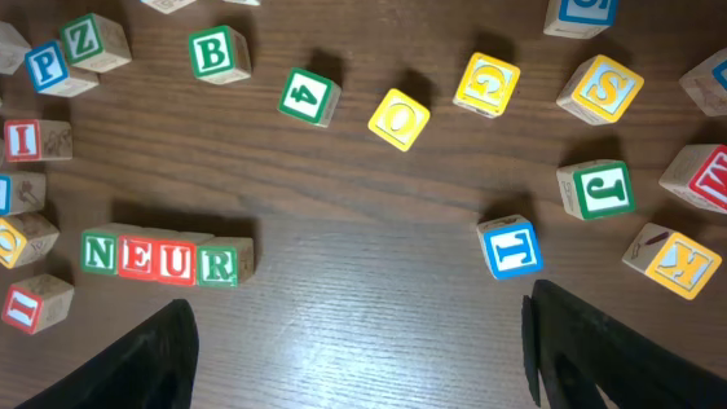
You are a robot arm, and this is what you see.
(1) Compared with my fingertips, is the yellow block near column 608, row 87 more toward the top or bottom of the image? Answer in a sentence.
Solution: The yellow block near column 608, row 87 is closer to the top edge than the fingertips.
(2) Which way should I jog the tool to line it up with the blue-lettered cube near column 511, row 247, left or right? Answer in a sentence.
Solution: I'd say right.
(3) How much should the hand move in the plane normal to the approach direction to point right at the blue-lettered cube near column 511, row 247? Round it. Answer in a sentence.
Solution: Move the gripper 10 cm right and 7 cm down.
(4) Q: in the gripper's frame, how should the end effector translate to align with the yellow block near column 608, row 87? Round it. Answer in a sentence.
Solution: Shift it 15 cm right and 2 cm up.
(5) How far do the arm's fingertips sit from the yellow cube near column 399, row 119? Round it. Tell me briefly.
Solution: 18 cm from the fingertips.
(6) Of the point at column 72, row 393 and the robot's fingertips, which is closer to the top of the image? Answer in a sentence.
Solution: The robot's fingertips are nearer the top of the image than the point at column 72, row 393.
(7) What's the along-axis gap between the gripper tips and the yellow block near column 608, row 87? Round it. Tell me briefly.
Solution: 17 cm along the approach axis.
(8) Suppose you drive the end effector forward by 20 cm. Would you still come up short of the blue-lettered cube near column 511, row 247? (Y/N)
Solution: N
